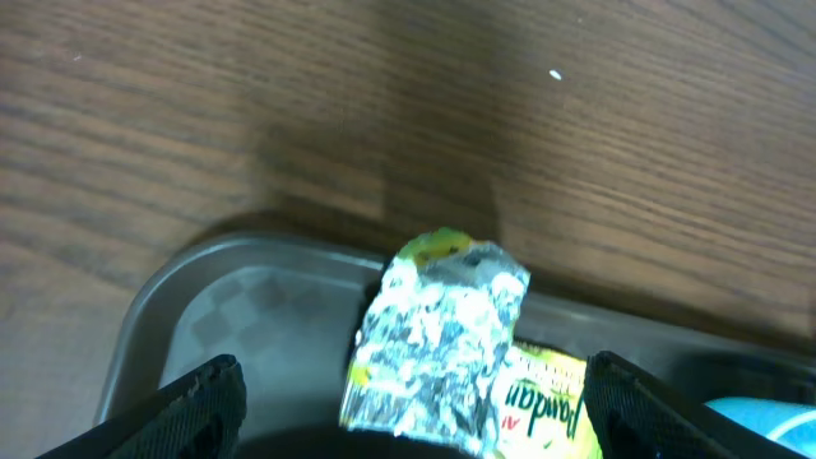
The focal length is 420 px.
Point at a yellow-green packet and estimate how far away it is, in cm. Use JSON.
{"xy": [537, 395], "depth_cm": 18.0}
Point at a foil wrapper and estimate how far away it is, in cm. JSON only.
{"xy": [435, 335], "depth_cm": 15.4}
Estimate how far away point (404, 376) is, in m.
0.157
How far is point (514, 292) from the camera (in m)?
0.149
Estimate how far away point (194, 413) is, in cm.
7.7
